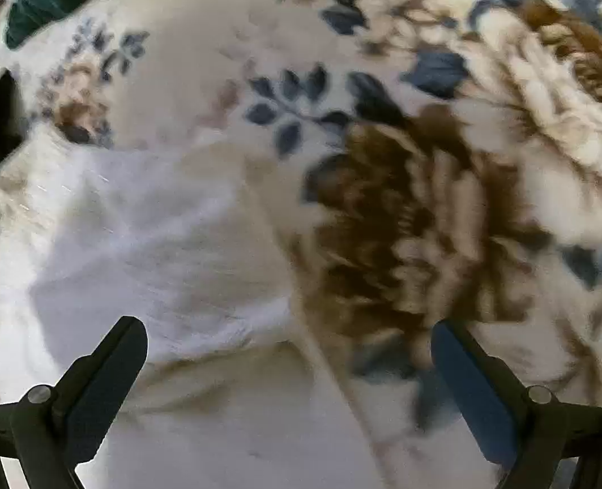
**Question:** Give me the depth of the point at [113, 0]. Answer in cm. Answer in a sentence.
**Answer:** The image puts the point at [113, 0] at a depth of 30.8 centimeters.

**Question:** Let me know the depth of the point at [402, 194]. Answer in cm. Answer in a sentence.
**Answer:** Along the camera's viewing axis, the point at [402, 194] is 21.3 centimeters out.

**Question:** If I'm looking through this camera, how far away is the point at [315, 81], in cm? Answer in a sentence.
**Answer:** The range from the camera to the point at [315, 81] is 22.8 centimeters.

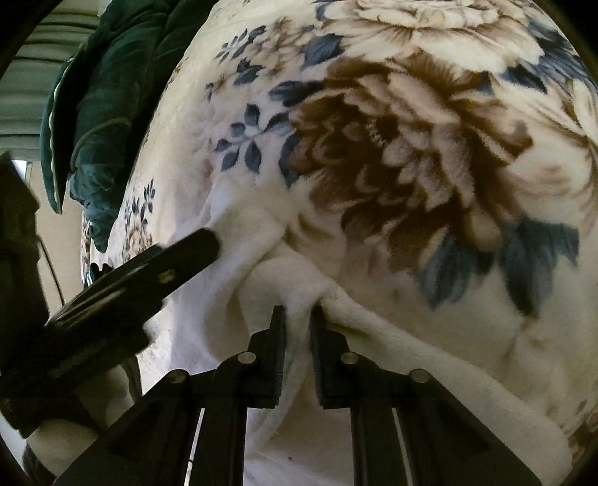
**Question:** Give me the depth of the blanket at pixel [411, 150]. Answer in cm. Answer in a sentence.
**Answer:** The image puts the blanket at pixel [411, 150] at a depth of 9.2 centimeters.

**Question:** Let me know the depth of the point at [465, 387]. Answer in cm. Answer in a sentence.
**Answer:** Along the camera's viewing axis, the point at [465, 387] is 6.9 centimeters out.

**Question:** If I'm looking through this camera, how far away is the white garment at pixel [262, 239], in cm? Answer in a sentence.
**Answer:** The range from the camera to the white garment at pixel [262, 239] is 12.6 centimeters.

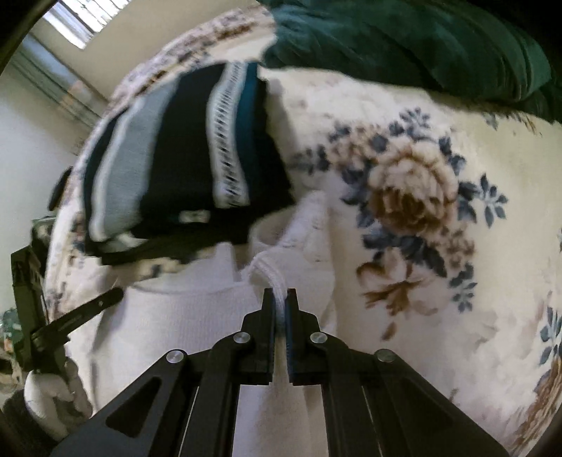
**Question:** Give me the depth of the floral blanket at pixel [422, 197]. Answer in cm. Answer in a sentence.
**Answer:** The image puts the floral blanket at pixel [422, 197] at a depth of 15.1 centimeters.

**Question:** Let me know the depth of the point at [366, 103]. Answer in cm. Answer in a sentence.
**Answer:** Along the camera's viewing axis, the point at [366, 103] is 19.5 centimeters out.

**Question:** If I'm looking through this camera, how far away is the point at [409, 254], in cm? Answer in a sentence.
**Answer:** The range from the camera to the point at [409, 254] is 14.5 centimeters.

